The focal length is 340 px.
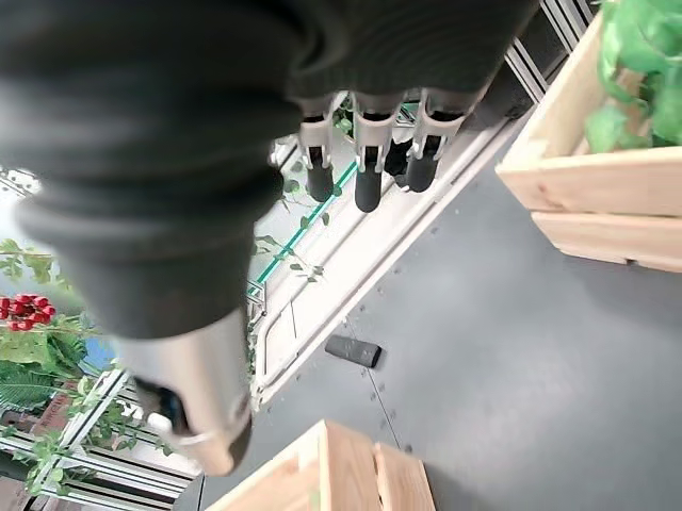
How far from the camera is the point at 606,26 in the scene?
24.3cm

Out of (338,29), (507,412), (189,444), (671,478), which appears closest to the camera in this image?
(338,29)

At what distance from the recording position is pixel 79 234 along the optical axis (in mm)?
52

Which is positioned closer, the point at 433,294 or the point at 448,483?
the point at 448,483

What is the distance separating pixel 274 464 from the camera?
310 millimetres

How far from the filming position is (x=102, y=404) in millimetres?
821

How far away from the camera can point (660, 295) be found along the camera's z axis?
266 millimetres

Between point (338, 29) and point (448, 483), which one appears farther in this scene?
point (448, 483)

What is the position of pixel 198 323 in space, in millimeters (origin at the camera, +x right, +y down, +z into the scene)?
(-25, 10, 67)

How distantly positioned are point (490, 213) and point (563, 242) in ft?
0.521

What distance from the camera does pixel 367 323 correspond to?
22.33 inches

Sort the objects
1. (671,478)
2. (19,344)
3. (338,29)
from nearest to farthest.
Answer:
(338,29)
(671,478)
(19,344)

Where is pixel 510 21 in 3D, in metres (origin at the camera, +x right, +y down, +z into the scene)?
(0.036, -0.048, 0.065)

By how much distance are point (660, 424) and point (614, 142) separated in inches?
8.03

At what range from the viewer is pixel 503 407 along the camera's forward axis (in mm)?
317

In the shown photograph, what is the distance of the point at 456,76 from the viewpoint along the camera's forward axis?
0.075 metres

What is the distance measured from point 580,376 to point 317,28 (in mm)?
338

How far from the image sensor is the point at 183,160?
5.0cm

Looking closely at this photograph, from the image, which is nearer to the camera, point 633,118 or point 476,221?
point 633,118

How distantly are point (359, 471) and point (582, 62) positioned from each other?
0.375 meters

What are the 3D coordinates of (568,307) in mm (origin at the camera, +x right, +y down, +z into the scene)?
(230, 34, 318)

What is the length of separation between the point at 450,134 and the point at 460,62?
0.067 metres
